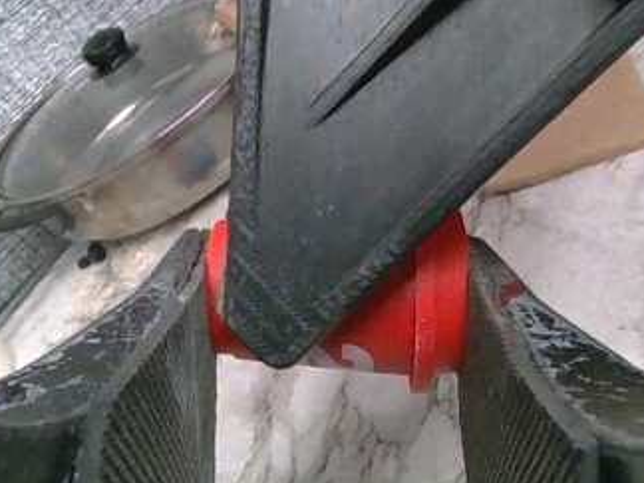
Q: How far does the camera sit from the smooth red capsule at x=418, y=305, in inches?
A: 4.9 inches.
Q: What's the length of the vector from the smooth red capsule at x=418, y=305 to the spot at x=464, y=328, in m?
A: 0.008 meters.
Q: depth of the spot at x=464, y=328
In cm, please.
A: 12.3 centimeters.
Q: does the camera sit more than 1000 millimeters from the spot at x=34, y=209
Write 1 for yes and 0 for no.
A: 0
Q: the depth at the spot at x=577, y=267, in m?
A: 0.367 meters.
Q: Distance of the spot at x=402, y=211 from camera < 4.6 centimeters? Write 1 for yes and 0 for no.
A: 0
